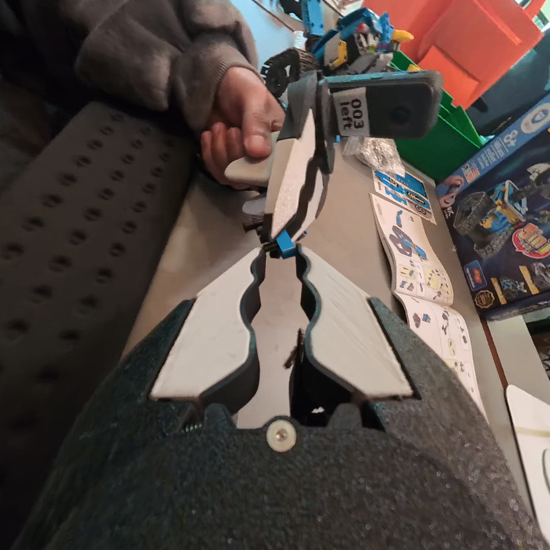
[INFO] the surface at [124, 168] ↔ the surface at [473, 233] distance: 56 cm
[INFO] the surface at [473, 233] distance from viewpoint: 46 cm
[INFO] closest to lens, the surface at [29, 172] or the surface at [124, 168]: the surface at [29, 172]
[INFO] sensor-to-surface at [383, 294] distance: 33 cm
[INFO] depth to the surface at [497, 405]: 34 cm
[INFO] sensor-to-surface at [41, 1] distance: 23 cm
